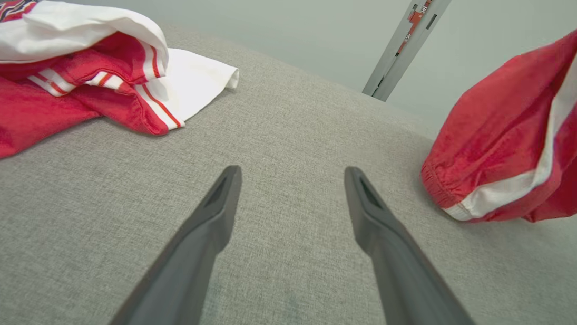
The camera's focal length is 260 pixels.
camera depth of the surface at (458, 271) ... 205 millimeters.
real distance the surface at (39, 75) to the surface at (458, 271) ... 357 millimeters.
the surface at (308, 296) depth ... 160 millimeters.
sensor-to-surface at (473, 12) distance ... 578 millimeters.
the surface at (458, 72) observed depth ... 660 millimeters.
